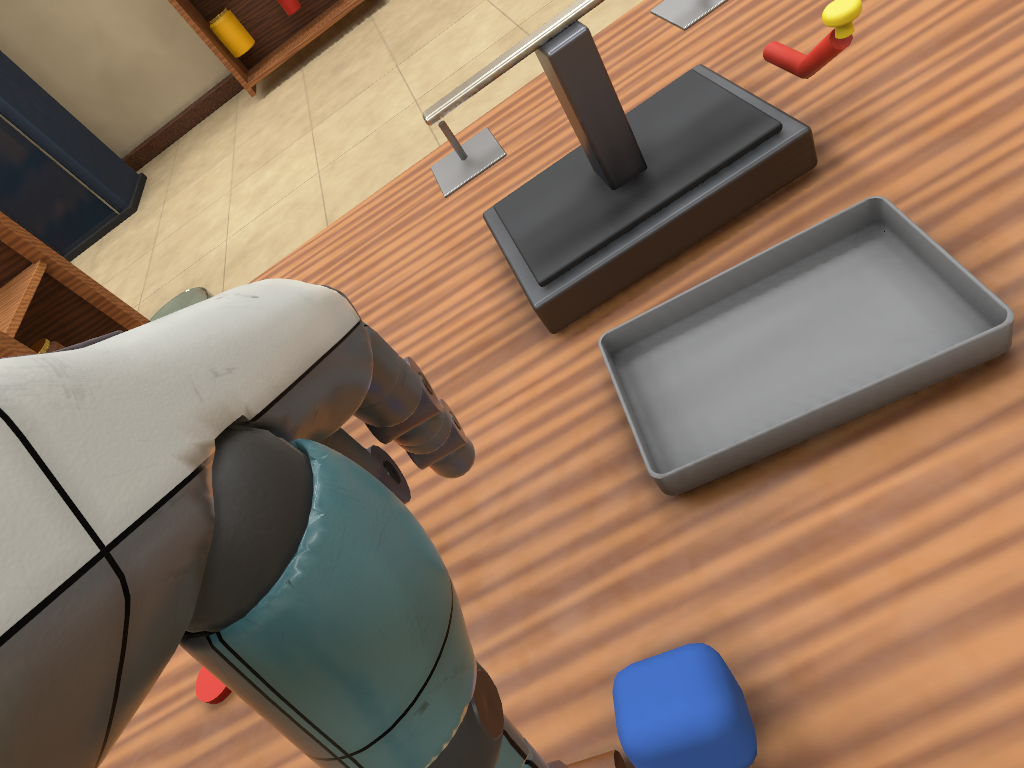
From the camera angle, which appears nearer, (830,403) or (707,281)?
(830,403)

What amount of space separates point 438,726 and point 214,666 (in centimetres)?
3.7

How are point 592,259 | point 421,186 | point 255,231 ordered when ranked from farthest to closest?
point 255,231, point 421,186, point 592,259

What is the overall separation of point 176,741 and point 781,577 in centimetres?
47.6

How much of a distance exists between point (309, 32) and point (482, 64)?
213.5cm

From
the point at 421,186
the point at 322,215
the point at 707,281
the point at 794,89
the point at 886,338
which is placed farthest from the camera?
the point at 322,215

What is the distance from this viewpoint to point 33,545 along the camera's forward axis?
0.212 feet

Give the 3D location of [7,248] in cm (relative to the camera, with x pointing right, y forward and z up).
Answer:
(-178.8, 230.1, 48.0)

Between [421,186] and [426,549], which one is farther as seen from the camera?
[421,186]

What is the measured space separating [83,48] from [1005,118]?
19.313 feet

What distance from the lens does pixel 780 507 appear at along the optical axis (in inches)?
15.28

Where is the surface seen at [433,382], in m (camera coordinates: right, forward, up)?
(-0.074, 0.614, 0.001)

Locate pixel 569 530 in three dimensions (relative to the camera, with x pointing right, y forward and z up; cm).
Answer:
(4.0, 45.0, -10.1)

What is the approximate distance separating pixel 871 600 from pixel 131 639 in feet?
1.19

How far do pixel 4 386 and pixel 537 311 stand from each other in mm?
484

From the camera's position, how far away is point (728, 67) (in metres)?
0.67

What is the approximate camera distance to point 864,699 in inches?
12.42

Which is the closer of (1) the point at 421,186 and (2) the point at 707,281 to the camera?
(2) the point at 707,281

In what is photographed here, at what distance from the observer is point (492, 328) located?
617 mm

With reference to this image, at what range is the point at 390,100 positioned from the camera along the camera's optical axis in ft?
10.98

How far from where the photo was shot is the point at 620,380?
49.4cm

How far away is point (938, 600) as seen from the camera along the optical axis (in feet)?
1.06

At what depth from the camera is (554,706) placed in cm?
38.6
